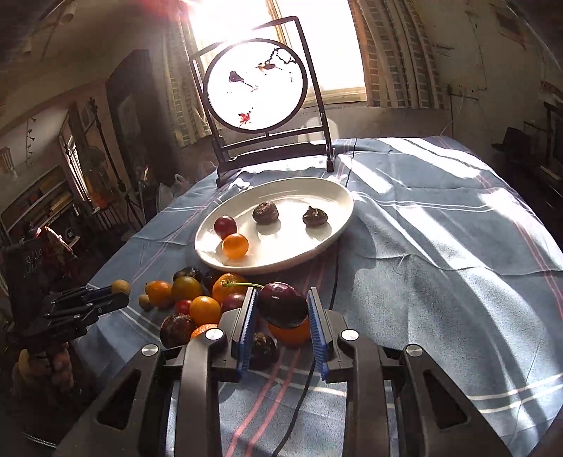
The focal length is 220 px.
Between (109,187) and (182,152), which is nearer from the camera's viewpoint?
(182,152)

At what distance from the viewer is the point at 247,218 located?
1.305 feet

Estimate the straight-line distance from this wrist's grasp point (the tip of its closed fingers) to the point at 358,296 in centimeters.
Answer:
10.8

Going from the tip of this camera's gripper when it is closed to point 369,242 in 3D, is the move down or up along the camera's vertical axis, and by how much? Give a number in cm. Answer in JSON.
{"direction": "up", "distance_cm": 3.3}

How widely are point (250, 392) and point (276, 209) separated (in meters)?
0.278

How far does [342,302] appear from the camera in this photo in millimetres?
210

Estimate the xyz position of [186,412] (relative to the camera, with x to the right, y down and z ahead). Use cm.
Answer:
(-2.6, 4.6, 3.9)

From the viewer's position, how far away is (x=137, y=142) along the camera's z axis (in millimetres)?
1386

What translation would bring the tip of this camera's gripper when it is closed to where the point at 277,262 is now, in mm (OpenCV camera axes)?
(-7, -12, 103)

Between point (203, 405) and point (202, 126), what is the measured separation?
4.638ft

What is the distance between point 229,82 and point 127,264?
21.84 inches

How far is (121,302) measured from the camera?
18.2 centimetres

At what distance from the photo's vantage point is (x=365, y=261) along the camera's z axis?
24.5cm

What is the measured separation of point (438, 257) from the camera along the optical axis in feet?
0.703

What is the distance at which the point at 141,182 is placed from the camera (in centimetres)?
160.4

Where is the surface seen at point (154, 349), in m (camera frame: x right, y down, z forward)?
(-0.047, 0.040, 0.061)

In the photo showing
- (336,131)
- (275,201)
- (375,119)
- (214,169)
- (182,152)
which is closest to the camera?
(275,201)

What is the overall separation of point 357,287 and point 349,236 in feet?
0.313

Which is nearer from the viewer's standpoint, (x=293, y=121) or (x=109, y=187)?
(x=293, y=121)

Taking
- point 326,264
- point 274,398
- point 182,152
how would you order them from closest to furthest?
1. point 274,398
2. point 326,264
3. point 182,152

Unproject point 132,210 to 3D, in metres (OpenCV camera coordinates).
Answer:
(-1.620, -0.318, 1.910)

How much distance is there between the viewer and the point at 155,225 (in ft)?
1.672

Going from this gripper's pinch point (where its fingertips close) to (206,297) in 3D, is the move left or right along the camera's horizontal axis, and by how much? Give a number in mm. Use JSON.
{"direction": "left", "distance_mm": 83}

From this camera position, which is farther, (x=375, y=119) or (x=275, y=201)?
(x=375, y=119)

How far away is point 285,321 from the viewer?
4.35 inches

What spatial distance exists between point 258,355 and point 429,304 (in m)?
0.168

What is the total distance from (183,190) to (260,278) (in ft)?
4.282
